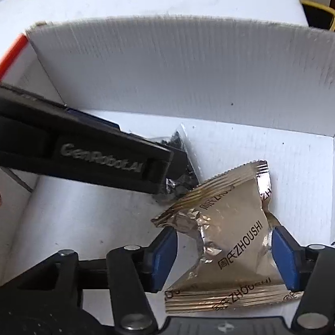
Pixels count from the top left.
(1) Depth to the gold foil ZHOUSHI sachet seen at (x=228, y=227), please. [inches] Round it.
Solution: 7 inches
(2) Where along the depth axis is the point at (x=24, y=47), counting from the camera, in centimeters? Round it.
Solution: 23 centimeters
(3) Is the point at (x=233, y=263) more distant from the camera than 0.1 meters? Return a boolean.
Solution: true
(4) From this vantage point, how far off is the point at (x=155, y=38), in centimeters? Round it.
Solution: 21 centimeters
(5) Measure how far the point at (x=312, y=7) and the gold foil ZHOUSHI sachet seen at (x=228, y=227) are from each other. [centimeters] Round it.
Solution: 124 centimeters
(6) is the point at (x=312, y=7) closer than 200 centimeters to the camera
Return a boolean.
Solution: true
